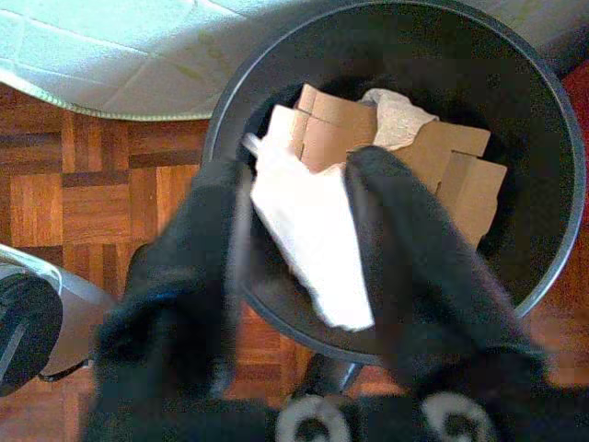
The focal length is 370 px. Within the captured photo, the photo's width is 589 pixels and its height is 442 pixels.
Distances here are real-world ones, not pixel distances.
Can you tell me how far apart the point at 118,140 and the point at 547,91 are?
61.9 centimetres

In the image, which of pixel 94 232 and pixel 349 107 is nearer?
pixel 349 107

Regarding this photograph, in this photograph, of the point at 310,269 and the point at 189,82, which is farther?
the point at 189,82

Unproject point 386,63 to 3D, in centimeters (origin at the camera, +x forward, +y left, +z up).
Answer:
(37.9, -9.4, 15.8)

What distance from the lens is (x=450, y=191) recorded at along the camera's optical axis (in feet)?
1.211

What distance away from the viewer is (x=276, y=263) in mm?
379

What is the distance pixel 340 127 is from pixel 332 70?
5.9cm

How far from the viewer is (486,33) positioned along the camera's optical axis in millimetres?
300

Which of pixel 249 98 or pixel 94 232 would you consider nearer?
pixel 249 98

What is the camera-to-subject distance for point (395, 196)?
0.231 ft

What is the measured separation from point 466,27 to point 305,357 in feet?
1.642

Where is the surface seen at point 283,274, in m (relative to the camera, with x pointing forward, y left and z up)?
(0.374, 0.011, -0.057)

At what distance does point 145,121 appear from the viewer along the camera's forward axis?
617mm

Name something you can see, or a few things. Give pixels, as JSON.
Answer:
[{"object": "crumpled white paper", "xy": [312, 229]}, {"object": "black bin", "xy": [543, 184]}]

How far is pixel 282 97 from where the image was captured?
377 millimetres

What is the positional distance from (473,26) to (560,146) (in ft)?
0.390

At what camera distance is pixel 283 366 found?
609 millimetres

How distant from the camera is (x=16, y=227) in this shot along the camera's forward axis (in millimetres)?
699
